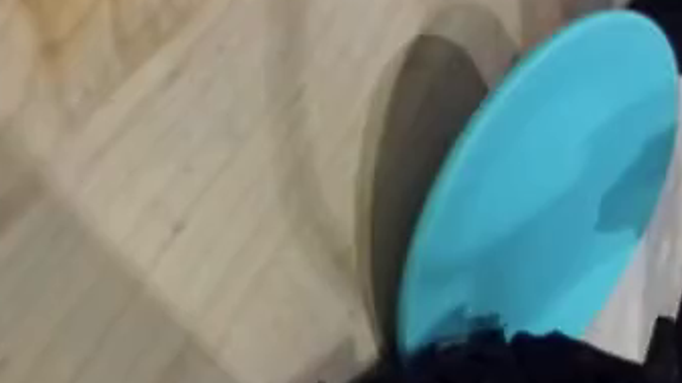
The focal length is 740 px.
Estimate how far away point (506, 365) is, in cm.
17.1
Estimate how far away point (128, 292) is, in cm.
10.8
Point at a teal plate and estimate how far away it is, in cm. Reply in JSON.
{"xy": [547, 191], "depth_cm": 18.4}
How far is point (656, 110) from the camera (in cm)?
19.4
